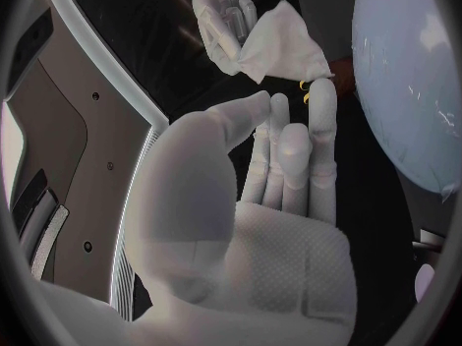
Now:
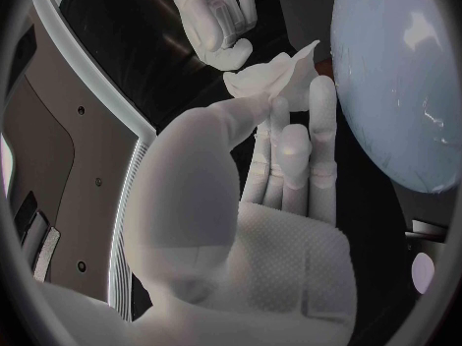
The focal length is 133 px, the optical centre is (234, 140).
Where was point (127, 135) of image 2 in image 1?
[140, 122]
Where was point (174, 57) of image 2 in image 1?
[189, 49]
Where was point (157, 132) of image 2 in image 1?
[170, 121]
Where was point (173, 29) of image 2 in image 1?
[188, 22]
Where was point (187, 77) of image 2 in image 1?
[201, 69]
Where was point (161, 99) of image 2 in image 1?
[175, 90]
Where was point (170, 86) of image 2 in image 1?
[184, 77]
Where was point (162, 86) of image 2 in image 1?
[177, 77]
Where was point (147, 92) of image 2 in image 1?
[162, 82]
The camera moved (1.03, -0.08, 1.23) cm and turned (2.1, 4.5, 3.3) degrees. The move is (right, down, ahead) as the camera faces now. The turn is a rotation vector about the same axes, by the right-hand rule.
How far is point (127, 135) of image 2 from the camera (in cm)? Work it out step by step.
Same point in image 1: (140, 122)
Lens distortion: too large to triangulate
Depth ≈ 119.2 cm
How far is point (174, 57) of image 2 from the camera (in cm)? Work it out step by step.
Same point in image 1: (189, 49)
Lens distortion: too large to triangulate
Depth ≈ 100.6 cm
